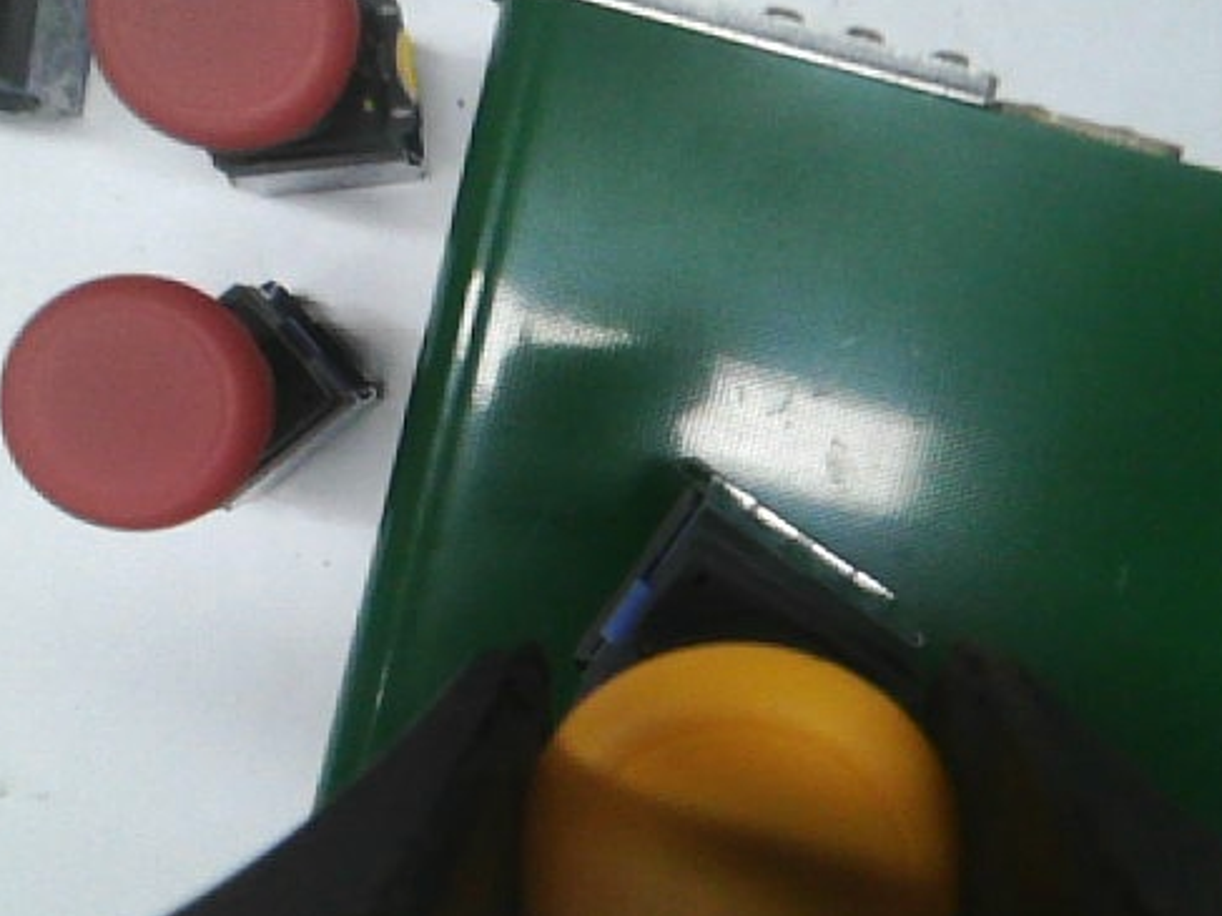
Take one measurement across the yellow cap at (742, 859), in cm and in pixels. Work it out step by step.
Physical size ~ 3.9 cm
Endpoints: (525, 859), (957, 859)
Size in the image = 957 - 525 = 432 px
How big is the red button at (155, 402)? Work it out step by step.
Physical size ~ 3.8 cm
Endpoints: (1, 402), (272, 402)
Size in the image = 272 - 1 = 271 px
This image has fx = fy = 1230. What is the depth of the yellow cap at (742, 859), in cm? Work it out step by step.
Depth = focal length * physical size / size in the image = 1230 * 3.9 / 432 = 11.1 cm
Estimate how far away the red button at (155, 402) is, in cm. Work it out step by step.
Depth = focal length * physical size / size in the image = 1230 * 3.8 / 271 = 17.2 cm
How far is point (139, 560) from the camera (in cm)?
25.2
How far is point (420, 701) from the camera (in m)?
0.190
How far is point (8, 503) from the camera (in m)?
0.250
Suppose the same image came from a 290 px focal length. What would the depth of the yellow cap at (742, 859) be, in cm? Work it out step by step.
Depth = focal length * physical size / size in the image = 290 * 3.9 / 432 = 2.6 cm
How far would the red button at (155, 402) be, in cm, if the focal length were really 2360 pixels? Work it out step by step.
Depth = focal length * physical size / size in the image = 2360 * 3.8 / 271 = 33.1 cm
